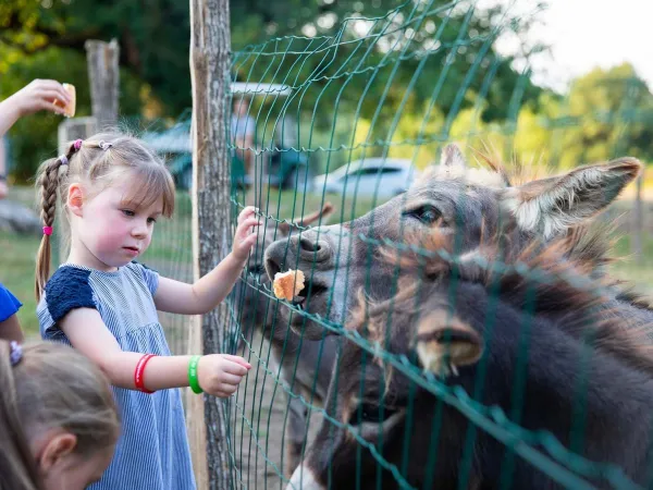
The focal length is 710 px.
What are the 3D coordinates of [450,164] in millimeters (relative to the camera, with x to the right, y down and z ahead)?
(757, -490, 4367)

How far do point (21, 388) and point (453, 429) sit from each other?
1.12m

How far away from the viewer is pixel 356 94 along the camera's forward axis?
16.7 metres

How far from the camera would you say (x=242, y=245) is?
2666mm

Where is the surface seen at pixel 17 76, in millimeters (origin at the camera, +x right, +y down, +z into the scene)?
(-11728, -6391, 27078)

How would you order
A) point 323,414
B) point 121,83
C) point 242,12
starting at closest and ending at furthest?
point 323,414 < point 242,12 < point 121,83

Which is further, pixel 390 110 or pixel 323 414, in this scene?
pixel 390 110

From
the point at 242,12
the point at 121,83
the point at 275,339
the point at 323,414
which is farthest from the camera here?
the point at 121,83

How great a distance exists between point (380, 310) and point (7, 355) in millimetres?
996

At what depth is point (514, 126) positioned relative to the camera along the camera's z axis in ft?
4.68

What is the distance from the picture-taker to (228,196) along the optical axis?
3.50 meters

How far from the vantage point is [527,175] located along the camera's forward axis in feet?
13.6

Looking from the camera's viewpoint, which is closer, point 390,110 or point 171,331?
point 171,331

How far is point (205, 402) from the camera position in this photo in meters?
3.50

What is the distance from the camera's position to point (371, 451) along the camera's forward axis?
1.90 m

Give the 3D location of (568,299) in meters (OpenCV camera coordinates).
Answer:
(0.70, 0.16, 2.07)

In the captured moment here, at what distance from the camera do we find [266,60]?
16203 mm

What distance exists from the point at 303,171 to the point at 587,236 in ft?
56.9

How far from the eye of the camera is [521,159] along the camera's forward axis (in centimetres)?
432

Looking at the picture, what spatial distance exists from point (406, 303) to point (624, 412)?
642 millimetres

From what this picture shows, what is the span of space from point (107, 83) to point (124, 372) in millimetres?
6363

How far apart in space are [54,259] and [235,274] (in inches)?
290

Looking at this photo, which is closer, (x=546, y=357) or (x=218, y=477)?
(x=546, y=357)
